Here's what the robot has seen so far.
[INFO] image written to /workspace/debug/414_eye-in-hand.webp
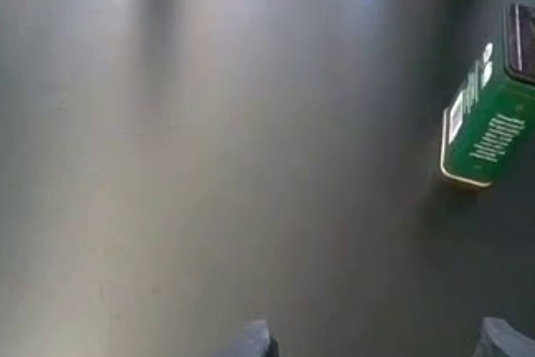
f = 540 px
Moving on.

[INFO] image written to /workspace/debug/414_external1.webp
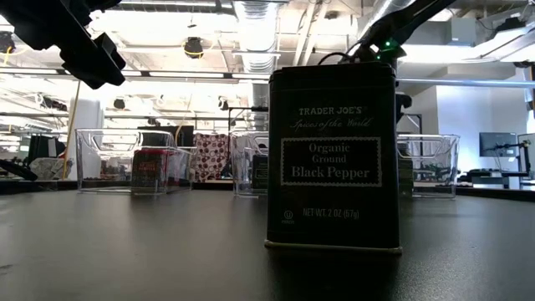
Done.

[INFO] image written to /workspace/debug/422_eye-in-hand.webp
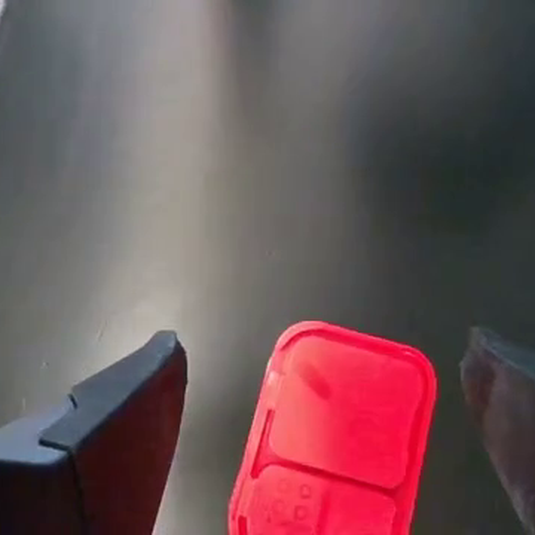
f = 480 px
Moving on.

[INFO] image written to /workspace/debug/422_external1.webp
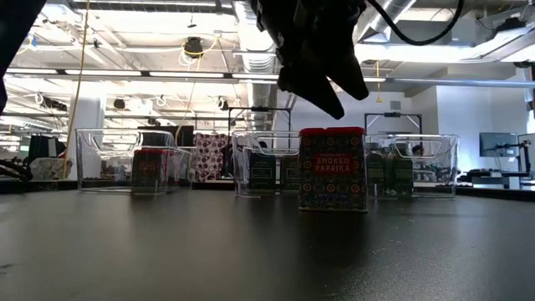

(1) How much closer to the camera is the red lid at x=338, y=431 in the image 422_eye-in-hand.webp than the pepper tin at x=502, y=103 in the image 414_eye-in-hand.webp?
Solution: 13.8 cm
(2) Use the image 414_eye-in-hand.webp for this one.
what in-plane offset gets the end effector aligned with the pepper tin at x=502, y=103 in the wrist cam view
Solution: 7.9 cm to the right / 3.7 cm up
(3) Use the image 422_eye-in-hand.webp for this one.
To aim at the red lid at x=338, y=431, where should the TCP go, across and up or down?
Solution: 0.6 cm to the right / 3.0 cm down
